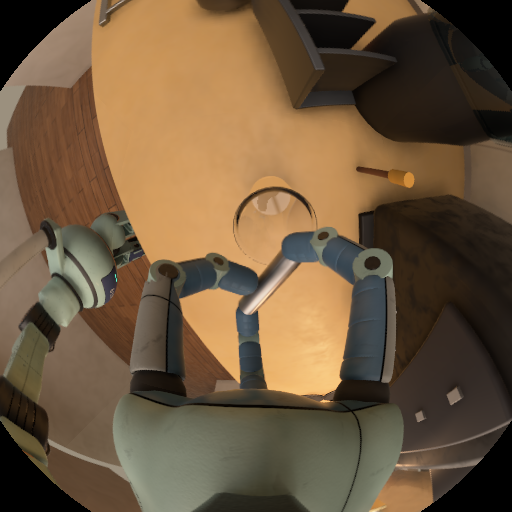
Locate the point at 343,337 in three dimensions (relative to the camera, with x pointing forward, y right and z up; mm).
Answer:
(469, 262, -244)

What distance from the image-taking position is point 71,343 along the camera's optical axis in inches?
72.99

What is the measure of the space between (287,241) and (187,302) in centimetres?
38.7

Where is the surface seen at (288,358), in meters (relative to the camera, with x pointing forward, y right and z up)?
(0.529, 0.106, -0.335)

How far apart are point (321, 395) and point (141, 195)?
1135 millimetres

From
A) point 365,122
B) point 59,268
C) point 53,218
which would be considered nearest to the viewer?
point 365,122

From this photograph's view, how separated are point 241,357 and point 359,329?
10.2 centimetres

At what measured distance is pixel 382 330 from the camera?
0.045 metres

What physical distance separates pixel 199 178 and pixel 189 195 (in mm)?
36

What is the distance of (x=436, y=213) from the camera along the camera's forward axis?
0.174 metres

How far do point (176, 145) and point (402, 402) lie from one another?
0.573m

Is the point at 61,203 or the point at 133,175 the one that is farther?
the point at 61,203

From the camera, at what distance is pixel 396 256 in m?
0.219

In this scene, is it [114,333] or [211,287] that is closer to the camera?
[211,287]

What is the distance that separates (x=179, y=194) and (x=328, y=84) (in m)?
0.296

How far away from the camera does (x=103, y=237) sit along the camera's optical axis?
529 mm

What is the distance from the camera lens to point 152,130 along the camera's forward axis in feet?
0.766

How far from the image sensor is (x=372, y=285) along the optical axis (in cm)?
5.7

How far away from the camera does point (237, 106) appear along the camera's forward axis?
8.58 inches

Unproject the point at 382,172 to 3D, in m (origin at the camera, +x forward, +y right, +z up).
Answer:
(0.183, 0.166, 0.109)

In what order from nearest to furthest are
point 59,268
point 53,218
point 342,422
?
point 342,422, point 59,268, point 53,218

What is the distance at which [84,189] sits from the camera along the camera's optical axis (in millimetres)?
1146

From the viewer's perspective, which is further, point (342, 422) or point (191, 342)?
point (191, 342)
